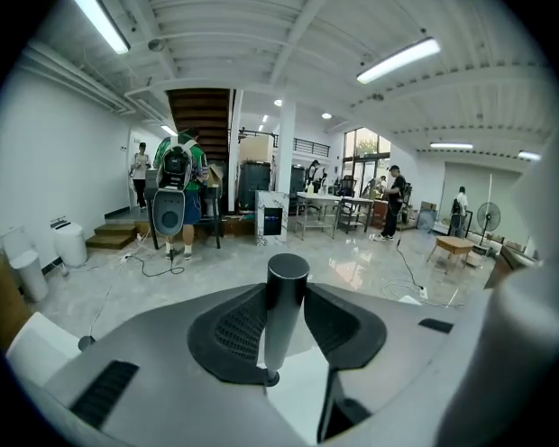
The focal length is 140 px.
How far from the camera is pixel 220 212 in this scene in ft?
7.515

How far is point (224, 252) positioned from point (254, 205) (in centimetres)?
110.7

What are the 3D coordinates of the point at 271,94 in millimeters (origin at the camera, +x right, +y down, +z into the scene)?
(-158, -2416, 1953)

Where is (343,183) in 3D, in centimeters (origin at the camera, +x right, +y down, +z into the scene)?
(209.5, -130.2, 407.3)

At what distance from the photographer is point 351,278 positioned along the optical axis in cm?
139.2

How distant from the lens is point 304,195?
237.5 centimetres

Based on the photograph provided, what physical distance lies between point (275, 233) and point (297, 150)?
482.5 cm

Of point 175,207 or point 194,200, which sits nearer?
point 175,207

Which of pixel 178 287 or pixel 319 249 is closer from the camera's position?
pixel 178 287

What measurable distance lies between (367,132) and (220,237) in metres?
7.772

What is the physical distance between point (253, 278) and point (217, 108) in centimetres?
332.3

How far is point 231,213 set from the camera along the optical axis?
2.463m

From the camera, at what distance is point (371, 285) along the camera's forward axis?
126.3cm

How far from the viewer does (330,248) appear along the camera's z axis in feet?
7.005

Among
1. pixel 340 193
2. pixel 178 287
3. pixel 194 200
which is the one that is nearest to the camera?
pixel 178 287

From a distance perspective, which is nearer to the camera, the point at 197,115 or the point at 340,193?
the point at 197,115

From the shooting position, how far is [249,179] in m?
2.406

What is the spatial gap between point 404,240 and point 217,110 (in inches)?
205.78

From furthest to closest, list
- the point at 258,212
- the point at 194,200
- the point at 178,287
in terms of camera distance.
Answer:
the point at 258,212
the point at 194,200
the point at 178,287

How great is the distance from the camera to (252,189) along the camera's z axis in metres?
2.466

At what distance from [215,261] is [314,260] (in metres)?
1.252

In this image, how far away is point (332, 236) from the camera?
2.625 meters

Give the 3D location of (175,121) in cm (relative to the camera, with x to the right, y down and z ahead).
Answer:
(-235.2, -227.0, 217.0)
